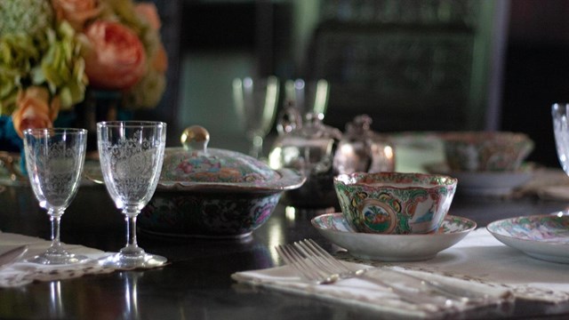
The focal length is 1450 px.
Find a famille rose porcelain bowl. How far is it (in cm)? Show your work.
Pixel: (212, 192)
Endpoints: (143, 210), (303, 181)
Apparent size = √((303 − 143)² + (210 − 181)²) = 163 px
Physical size ≈ 17.3 cm
Distance from the camera = focal length × physical size / apparent size = 1450 × 17.3 / 163 = 153.9 cm
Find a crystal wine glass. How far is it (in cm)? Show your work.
Pixel: (131, 178)
Endpoints: (131, 121), (132, 267)
Apparent size = √((132 − 131)² + (267 − 121)²) = 146 px
Physical size ≈ 14.1 cm
Distance from the camera = focal length × physical size / apparent size = 1450 × 14.1 / 146 = 140.0 cm
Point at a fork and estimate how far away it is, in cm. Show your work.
Pixel: (339, 271)
Endpoints: (276, 250), (484, 300)
Apparent size = √((484 − 276)² + (300 − 250)²) = 214 px
Physical size ≈ 19.9 cm
Distance from the camera = focal length × physical size / apparent size = 1450 × 19.9 / 214 = 134.8 cm
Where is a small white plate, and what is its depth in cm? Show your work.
Pixel: (392, 242)
Endpoints: (312, 224), (472, 229)
Apparent size = √((472 − 312)² + (229 − 224)²) = 160 px
Physical size ≈ 15.5 cm
Distance from the camera = focal length × physical size / apparent size = 1450 × 15.5 / 160 = 140.5 cm
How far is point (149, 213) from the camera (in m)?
1.55
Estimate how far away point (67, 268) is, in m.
1.38
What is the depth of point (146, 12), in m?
2.00
